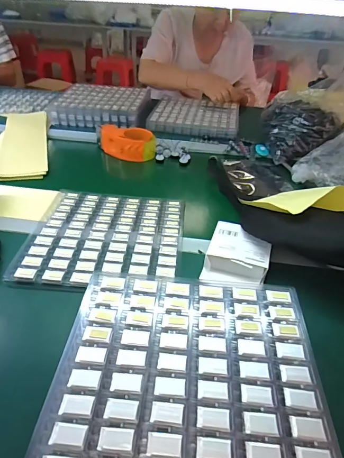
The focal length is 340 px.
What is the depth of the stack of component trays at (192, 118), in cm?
112.5
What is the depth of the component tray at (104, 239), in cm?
62.7
